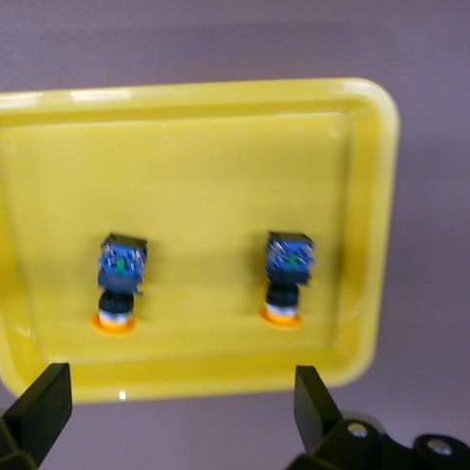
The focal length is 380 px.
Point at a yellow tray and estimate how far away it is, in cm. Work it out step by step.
Location: (195, 168)
Edges: (165, 86), (179, 395)
Span in pixels = sqrt((179 - 165)^2 + (395 - 86)^2) = 309 px
Actual span: about 26.5 cm
Depth = focal length * actual span / span in pixels = 380 * 26.5 / 309 = 32.6 cm
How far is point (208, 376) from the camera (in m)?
0.353
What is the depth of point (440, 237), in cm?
34.0
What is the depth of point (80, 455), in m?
0.400
